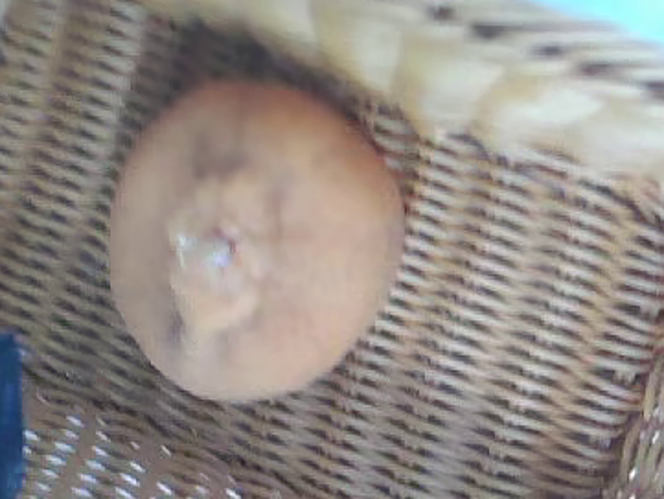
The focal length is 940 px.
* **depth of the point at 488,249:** 29.2 cm
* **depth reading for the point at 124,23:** 28.8 cm
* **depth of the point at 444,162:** 28.9 cm
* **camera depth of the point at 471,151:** 28.8 cm
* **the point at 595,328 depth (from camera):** 29.3 cm
